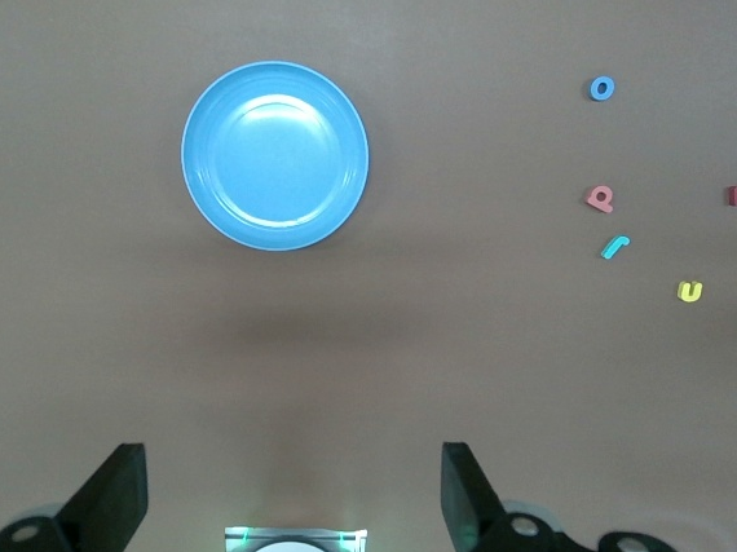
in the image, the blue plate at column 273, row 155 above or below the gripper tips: above
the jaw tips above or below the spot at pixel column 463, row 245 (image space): below
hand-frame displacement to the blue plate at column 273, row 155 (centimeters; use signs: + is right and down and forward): [-5, -15, 39]
